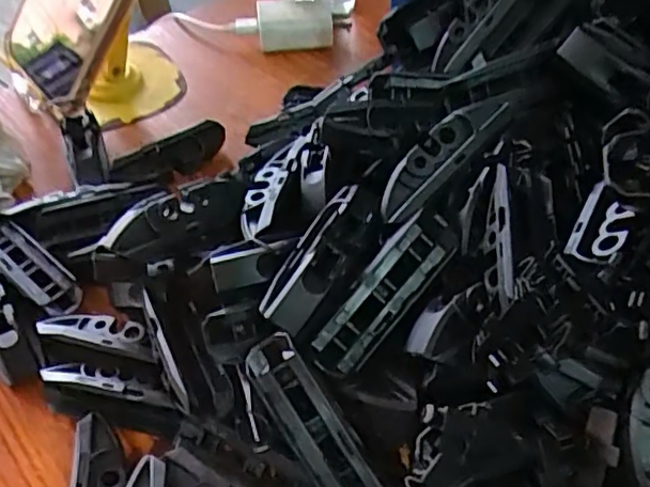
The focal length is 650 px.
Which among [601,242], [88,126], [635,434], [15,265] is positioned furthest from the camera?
[88,126]

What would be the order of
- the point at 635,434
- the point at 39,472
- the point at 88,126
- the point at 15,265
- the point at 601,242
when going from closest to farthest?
the point at 635,434, the point at 601,242, the point at 39,472, the point at 15,265, the point at 88,126

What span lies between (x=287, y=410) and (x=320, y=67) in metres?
0.30

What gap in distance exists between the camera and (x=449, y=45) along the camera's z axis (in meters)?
0.32

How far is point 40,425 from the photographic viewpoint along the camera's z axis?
28.4cm

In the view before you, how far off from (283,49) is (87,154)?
0.550ft

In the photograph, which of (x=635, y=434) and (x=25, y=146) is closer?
(x=635, y=434)

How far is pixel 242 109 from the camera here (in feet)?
1.44

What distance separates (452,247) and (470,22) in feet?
0.42

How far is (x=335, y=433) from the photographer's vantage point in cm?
22.9

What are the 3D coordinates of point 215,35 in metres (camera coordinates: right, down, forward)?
(-0.081, -0.153, 0.475)

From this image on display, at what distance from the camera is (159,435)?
27.9cm

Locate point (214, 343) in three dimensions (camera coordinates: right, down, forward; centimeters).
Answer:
(-4.2, 3.8, 24.3)

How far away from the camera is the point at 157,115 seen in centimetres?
42.7

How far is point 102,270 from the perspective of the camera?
29.0 centimetres

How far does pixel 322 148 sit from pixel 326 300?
89 mm

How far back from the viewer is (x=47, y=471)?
0.27 metres

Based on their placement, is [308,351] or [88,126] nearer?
[308,351]

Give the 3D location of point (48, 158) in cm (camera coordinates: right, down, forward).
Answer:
(-17.3, -5.3, 40.3)

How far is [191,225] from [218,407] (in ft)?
0.26

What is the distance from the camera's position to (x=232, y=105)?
1.446ft

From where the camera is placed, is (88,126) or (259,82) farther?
(259,82)

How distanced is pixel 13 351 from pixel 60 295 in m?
0.03
